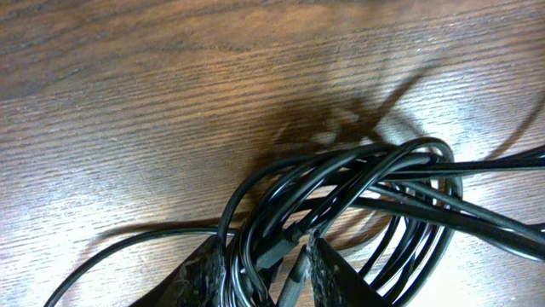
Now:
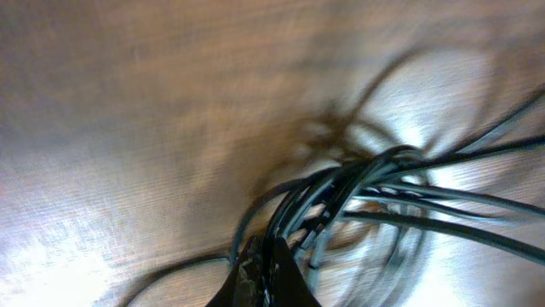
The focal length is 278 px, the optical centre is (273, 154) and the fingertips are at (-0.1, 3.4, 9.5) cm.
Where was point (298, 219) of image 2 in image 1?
[297, 201]
